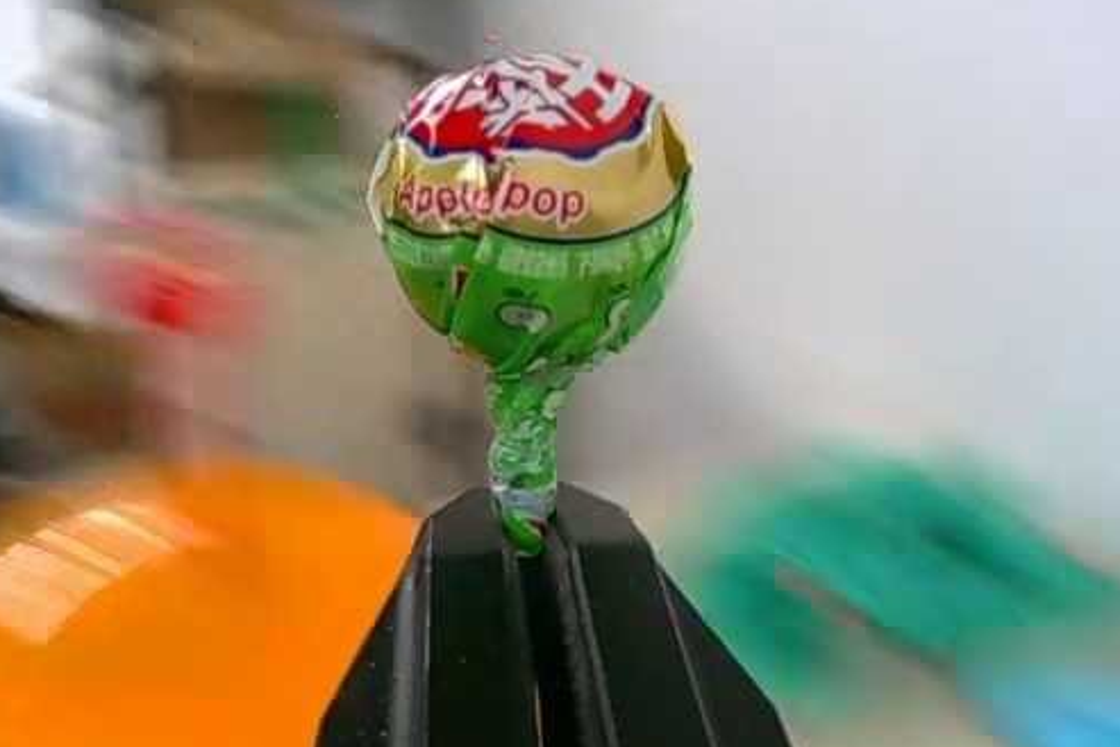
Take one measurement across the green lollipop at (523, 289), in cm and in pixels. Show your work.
Actual span ~ 2.8 cm
Endpoints: (370, 214), (629, 342)
Apparent span = sqrt((629 - 370)**2 + (342 - 214)**2) = 289 px
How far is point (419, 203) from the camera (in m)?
0.08
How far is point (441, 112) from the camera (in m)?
0.08
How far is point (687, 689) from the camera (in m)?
0.07
